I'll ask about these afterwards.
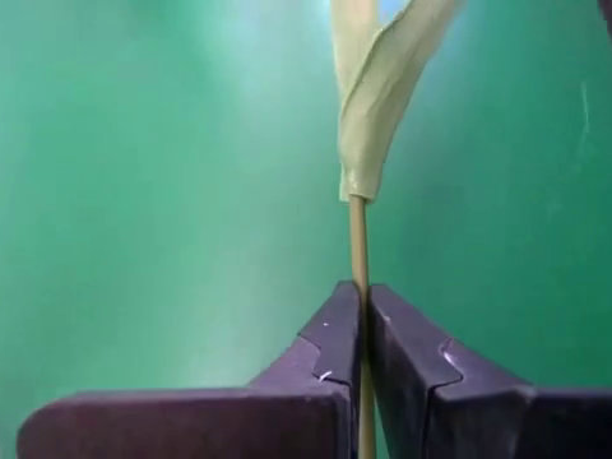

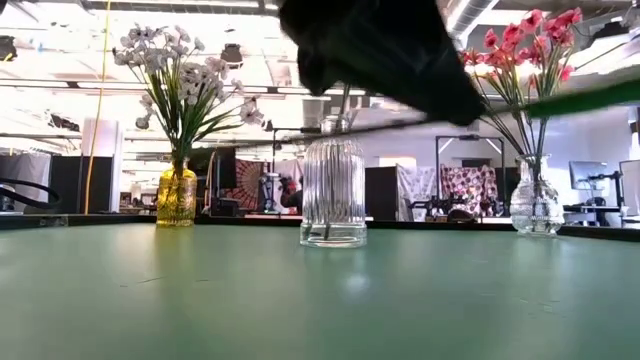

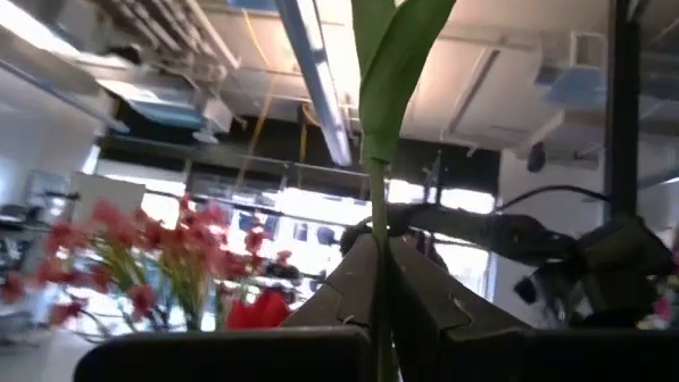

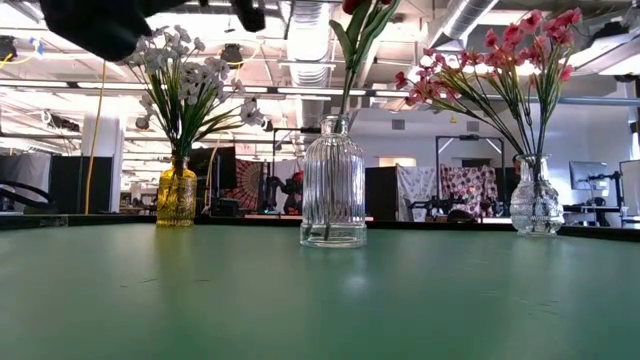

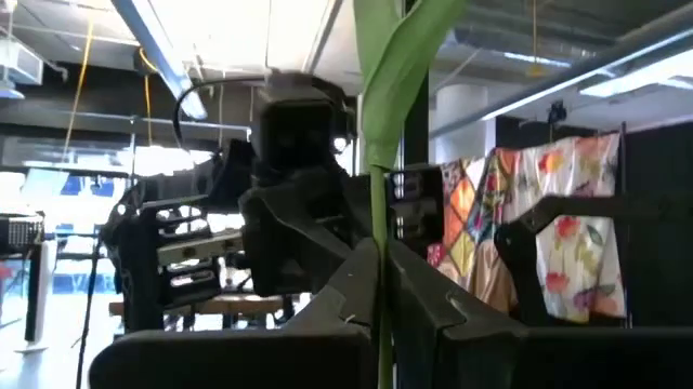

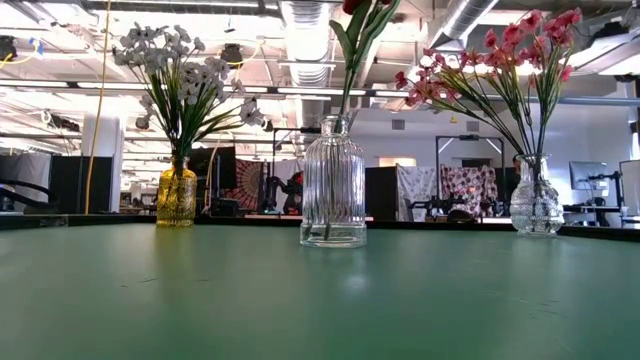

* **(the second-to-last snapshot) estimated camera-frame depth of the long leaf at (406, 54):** 106 millimeters.
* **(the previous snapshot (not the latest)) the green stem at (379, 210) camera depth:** 107 millimeters.
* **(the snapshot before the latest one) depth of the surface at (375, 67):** 108 millimeters.
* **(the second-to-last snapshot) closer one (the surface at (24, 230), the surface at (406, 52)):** The surface at (406, 52).
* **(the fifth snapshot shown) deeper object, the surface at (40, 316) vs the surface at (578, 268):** The surface at (40, 316).
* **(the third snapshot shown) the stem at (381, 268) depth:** 87 millimeters.
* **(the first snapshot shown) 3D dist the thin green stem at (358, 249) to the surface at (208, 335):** 98 millimeters.
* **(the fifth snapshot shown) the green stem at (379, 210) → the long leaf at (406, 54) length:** 48 millimeters.
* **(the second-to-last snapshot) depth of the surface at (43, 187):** 3632 millimeters.
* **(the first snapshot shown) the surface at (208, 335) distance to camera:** 177 millimeters.
